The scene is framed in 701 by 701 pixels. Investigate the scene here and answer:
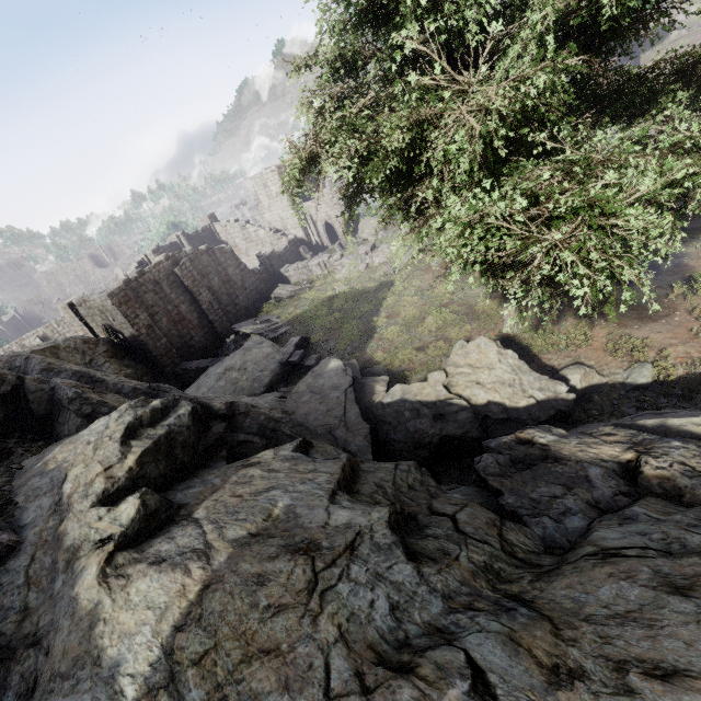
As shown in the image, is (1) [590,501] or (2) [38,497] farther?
(2) [38,497]

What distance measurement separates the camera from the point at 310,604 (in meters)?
2.90

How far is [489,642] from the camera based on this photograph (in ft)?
8.10

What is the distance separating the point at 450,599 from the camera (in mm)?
2953

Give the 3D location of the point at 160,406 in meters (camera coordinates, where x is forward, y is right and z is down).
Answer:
(7.53, -4.08, 1.21)

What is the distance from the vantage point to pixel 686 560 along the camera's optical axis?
2.80 metres

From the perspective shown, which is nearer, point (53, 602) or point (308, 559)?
point (308, 559)

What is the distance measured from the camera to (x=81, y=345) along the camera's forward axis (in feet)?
62.0

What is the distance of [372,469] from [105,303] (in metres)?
21.9

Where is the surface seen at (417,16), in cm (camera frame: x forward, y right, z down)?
(668, 128, -636)

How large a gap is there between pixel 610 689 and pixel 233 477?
5069 millimetres

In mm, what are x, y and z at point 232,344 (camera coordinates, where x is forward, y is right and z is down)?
(24688, -8293, -424)

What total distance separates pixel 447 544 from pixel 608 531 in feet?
5.34

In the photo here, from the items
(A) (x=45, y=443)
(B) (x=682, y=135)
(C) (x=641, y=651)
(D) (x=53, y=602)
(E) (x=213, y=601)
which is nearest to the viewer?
(C) (x=641, y=651)

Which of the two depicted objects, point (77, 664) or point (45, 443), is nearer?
point (77, 664)

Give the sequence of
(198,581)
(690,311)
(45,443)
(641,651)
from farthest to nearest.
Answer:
(690,311)
(45,443)
(198,581)
(641,651)

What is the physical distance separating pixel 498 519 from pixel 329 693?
256cm

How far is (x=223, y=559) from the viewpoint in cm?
354

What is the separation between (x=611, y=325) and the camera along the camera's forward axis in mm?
11719

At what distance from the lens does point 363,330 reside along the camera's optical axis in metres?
19.2

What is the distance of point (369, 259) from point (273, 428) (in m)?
21.3

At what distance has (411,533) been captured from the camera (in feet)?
12.5

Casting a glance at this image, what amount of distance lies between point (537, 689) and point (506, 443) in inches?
167
